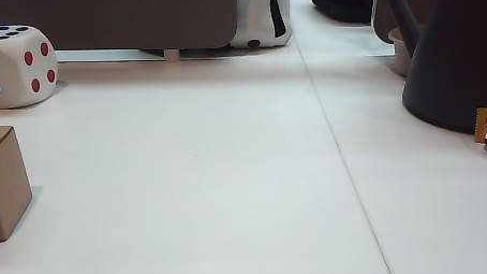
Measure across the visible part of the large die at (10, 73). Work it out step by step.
Actual size: about 10.1 cm
Edges: (1, 26), (17, 106)
Size in the image = sqrt((17 - 1)^2 + (106 - 26)^2) = 82 px
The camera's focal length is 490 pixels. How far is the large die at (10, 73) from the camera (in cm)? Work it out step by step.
Depth = focal length * actual size / size in the image = 490 * 10.1 / 82 = 60.4 cm
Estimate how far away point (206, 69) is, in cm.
71.3
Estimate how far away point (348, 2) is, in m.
0.918
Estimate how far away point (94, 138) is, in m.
0.523
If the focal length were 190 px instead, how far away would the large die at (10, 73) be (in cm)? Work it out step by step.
Depth = focal length * actual size / size in the image = 190 * 10.1 / 82 = 23.4 cm
